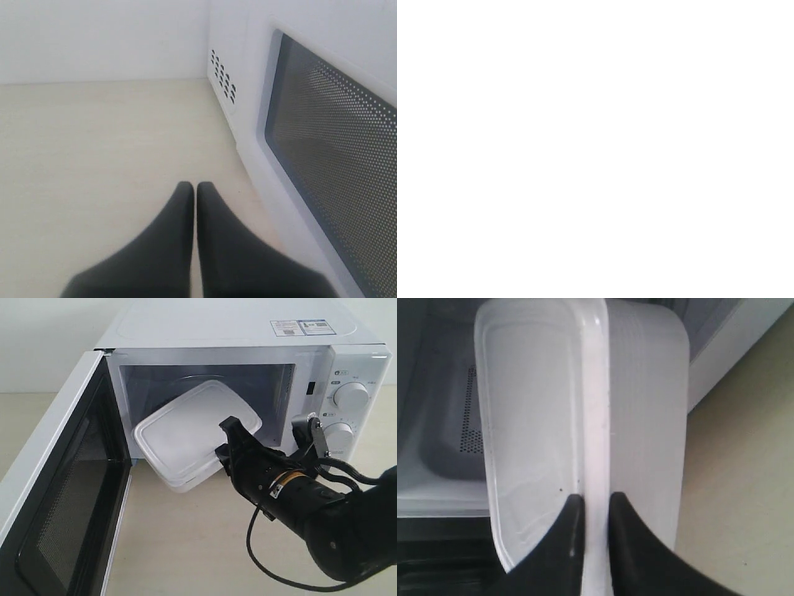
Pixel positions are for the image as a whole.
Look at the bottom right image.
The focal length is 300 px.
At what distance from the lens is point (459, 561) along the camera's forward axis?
272 millimetres

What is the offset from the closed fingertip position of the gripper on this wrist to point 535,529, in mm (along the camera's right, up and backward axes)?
(-36, -26, -66)

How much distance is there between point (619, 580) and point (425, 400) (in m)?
0.299

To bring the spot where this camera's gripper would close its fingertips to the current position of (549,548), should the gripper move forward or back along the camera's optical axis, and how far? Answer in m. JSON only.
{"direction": "back", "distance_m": 0.042}

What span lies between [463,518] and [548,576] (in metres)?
0.246

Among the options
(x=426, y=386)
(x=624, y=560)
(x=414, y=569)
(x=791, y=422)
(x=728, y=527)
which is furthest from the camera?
(x=426, y=386)

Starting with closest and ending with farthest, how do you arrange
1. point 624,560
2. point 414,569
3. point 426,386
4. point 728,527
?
point 624,560
point 728,527
point 414,569
point 426,386

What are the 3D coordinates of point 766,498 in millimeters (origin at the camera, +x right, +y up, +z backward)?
(108, -40, -194)

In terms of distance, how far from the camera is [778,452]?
0.628 feet

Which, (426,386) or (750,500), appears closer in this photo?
(750,500)

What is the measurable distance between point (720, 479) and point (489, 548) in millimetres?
212

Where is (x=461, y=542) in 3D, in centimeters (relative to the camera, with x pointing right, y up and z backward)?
(-12.0, -9.7, -27.8)

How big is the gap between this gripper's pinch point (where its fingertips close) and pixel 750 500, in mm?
133

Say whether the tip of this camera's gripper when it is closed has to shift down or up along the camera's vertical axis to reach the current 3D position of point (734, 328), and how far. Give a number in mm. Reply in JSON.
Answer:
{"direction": "up", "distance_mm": 95}

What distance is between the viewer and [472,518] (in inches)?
11.15

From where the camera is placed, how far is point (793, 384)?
0.621ft

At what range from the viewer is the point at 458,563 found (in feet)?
0.890

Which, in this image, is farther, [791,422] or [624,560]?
[791,422]

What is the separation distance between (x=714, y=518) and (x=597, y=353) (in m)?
0.179

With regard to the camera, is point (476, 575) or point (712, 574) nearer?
point (712, 574)

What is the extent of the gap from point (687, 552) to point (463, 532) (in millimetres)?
196

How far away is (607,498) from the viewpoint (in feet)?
0.357

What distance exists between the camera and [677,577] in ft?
0.215

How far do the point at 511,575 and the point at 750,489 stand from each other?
0.606ft

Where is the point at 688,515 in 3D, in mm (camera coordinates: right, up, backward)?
(77, -66, -253)

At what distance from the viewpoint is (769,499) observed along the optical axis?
0.192m

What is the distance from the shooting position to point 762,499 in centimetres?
19.6
